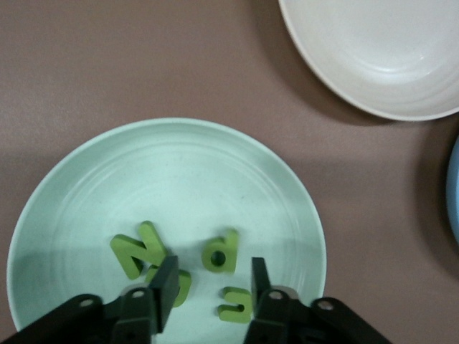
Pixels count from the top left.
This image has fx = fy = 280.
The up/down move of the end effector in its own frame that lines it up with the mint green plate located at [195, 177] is 2in up.
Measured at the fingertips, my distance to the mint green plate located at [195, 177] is 3in.
